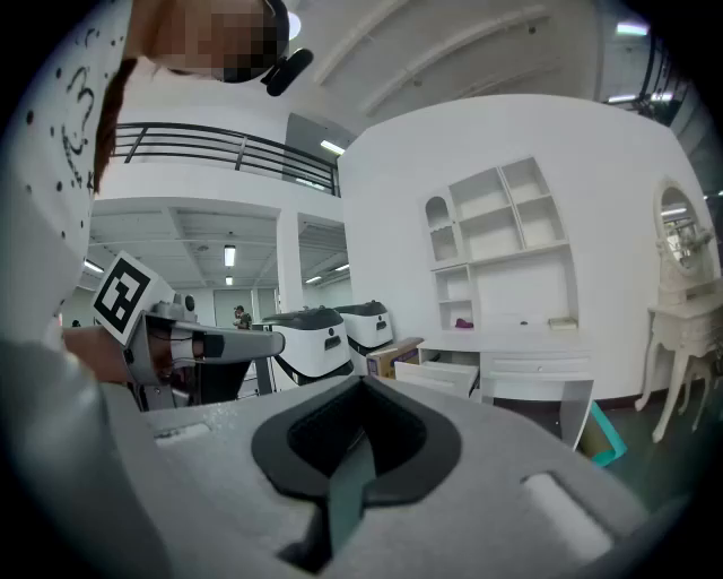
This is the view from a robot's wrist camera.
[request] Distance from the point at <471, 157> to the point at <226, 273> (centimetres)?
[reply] roughly 624.6 cm
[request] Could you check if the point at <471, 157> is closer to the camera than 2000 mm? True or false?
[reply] true
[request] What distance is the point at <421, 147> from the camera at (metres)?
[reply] roughly 1.485 m
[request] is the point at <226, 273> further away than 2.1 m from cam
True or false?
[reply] true
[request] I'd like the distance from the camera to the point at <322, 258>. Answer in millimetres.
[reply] roughly 4759 mm
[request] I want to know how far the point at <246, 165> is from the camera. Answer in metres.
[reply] roughly 1.810 m
